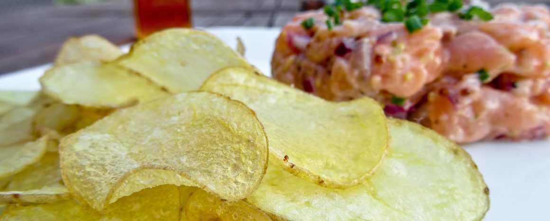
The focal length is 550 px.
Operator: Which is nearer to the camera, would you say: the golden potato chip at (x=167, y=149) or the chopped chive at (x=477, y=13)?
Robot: The golden potato chip
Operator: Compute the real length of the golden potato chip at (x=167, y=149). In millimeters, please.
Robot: 49 millimeters
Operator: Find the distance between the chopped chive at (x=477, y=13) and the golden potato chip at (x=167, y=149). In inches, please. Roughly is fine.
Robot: 5 inches
